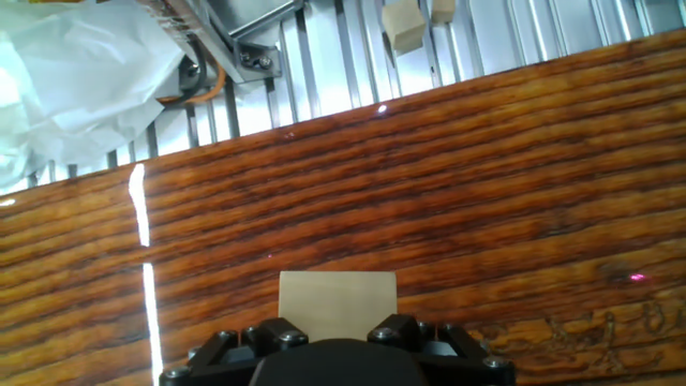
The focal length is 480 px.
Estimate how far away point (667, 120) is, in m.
0.443
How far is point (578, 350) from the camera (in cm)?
42.1
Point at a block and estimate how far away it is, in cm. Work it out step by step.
Location: (403, 21)
Edge pixels: (385, 32), (423, 19)
Span in the image = √((423 − 385)² + (32 − 19)²) = 40 px
Actual span ≈ 3.5 cm
Depth = focal length × actual span ÷ span in the image = 480 × 3.5 ÷ 40 = 42.0 cm
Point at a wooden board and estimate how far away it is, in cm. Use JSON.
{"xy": [498, 189], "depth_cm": 44.2}
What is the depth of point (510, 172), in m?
0.444
